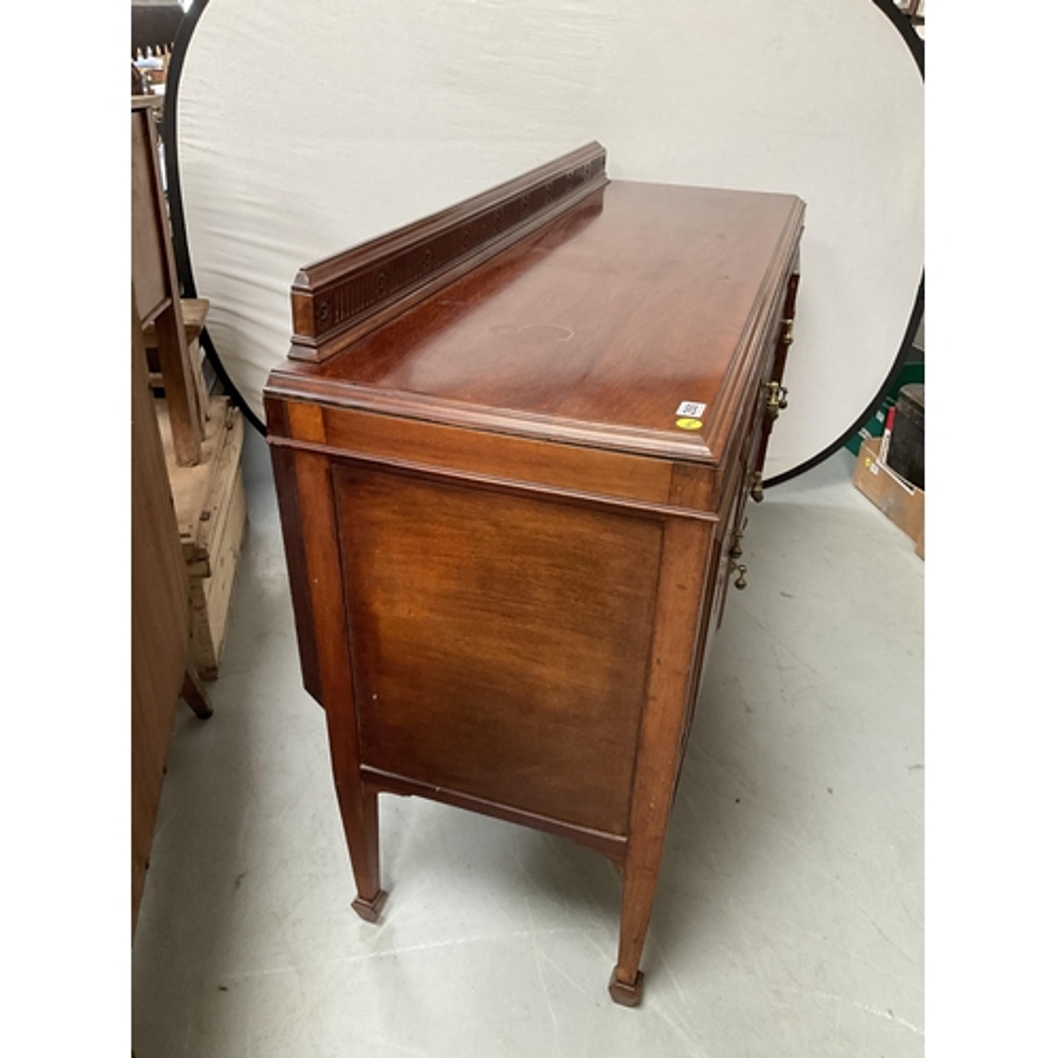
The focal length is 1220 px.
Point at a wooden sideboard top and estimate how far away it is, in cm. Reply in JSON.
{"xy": [582, 322], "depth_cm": 185.1}
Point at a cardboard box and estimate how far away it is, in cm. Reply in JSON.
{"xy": [891, 494], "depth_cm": 359.4}
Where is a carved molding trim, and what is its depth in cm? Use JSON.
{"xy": [430, 254], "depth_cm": 195.8}
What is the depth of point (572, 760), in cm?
182.3
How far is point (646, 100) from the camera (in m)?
3.09
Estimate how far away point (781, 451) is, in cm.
366.1
